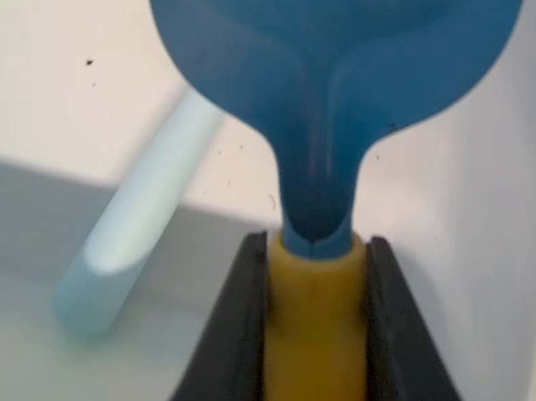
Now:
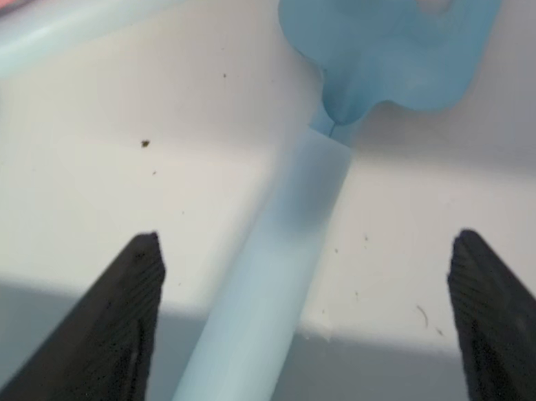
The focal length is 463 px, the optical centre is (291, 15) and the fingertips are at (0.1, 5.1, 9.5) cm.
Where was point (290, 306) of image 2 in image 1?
[178, 183]
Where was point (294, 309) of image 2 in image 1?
[180, 188]
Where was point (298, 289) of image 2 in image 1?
[185, 172]
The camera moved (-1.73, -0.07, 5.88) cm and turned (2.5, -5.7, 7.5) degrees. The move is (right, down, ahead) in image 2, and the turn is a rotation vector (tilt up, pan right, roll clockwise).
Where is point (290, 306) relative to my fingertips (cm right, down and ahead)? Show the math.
Match in image 1: (178, 183)
Lens distortion: small
Without the rotation = (178, 183) rotated by (-2.5, 5.7, -7.5) degrees = (248, 214)
Parallax in y = 214 − 306 = -92 px
Pixels from centre = 214 − 15 = 199 px
Depth = (focal length × move down − pixels from centre × move ahead) / parallax = (463 × (-0.07) − 199 × 5.88) / (-92) = (-32.41 − 1170.12) / (-92) = -1202.53 / (-92) = 13.1 cm
Right of the camera ≈ 0.0 cm
Down from the camera ≈ 7.7 cm
Offset = (right, down, depth) − fingertips = (0.0, 7.7, 13.1) − (0.1, 5.1, 9.5) = (-0.1, 2.6, 3.6) cm
Between the fingers? no
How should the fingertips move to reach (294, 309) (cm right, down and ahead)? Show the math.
Match in image 1: (180, 188)
Lens distortion: small
Without the rotation = (180, 188) rotated by (-2.5, 5.7, -7.5) degrees = (251, 218)
Parallax in y = 218 − 309 = -91 px
Pixels from centre = 218 − 15 = 203 px
Depth = (focal length × move down − pixels from centre × move ahead) / parallax = (463 × (-0.07) − 203 × 5.88) / (-91) = (-32.41 − 1193.64) / (-91) = -1226.05 / (-91) = 13.5 cm
Right of the camera ≈ 0.1 cm
Down from the camera ≈ 8.1 cm
Offset = (right, down, depth) − fingertips = (0.1, 8.1, 13.5) − (0.1, 5.1, 9.5) = (0.0, 3.0, 4.0) cm
Between the fingers? no
